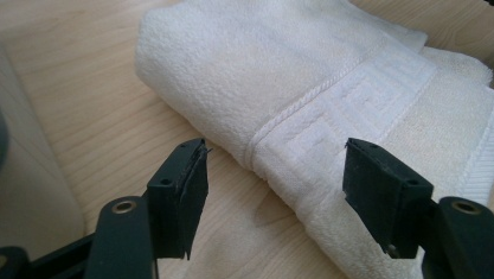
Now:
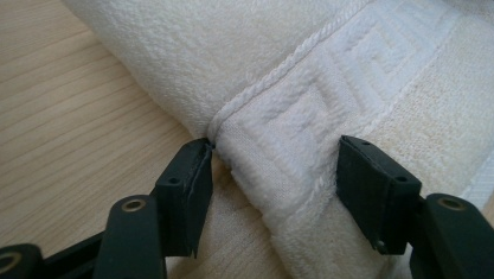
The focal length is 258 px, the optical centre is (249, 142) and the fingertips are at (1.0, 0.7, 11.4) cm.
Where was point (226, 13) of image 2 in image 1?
[253, 73]
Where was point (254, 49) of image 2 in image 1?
[274, 93]
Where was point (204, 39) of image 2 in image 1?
[238, 91]
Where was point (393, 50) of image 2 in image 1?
[382, 94]
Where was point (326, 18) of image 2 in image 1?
[325, 76]
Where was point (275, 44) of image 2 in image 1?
[289, 91]
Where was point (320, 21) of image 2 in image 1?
[321, 79]
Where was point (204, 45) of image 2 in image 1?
[238, 95]
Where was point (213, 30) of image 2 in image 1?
[244, 84]
